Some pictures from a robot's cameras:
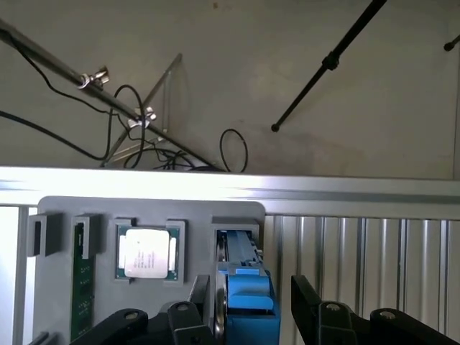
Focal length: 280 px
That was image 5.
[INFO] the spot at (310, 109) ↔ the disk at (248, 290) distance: 111 cm
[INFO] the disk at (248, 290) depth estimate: 11 cm
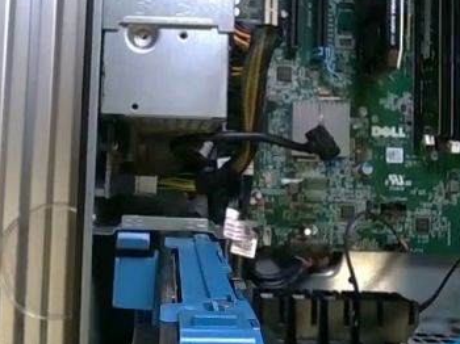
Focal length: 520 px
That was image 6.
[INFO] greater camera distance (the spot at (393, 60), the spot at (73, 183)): the spot at (73, 183)
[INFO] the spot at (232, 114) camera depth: 36 cm
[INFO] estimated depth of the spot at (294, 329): 34 cm
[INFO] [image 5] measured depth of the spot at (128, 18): 111 cm
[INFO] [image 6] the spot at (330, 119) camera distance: 41 cm
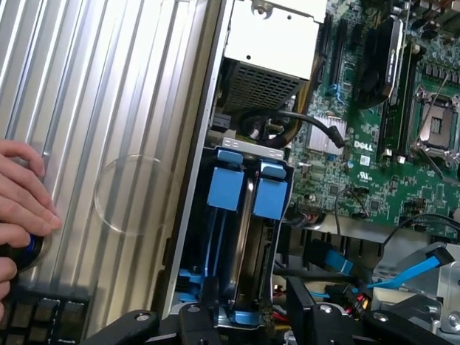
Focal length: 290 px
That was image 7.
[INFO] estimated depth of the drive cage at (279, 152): 20 cm
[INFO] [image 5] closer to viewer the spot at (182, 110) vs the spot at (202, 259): the spot at (202, 259)
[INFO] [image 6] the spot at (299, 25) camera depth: 41 cm
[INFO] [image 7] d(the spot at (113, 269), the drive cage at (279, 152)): 24 cm
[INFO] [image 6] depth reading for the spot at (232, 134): 32 cm
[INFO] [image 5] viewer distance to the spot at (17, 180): 26 cm
